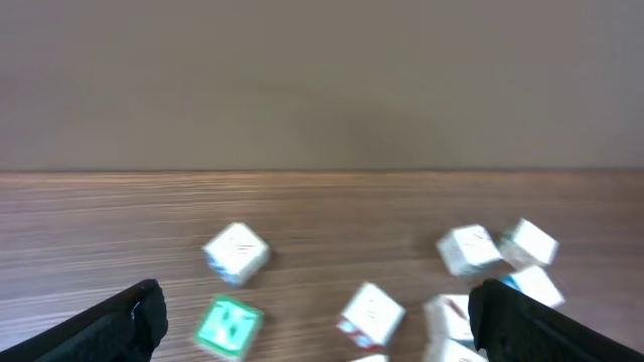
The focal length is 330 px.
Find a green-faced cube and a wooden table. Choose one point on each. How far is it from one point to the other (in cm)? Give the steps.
Green-faced cube: pixel (230, 327), depth ≈ 20.0 cm
Wooden table: pixel (101, 217), depth ≈ 25.6 cm
Difference in the image plane ≈ 13.3 cm
Depth difference = 25.6 - 20.0 = 5.6 cm
Distance = √(difference in the image plane² + depth difference²) = √(13.3² + 5.6²) = 14.4 cm
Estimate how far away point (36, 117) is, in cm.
22.6
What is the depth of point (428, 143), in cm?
31.5
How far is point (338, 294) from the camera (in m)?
0.253
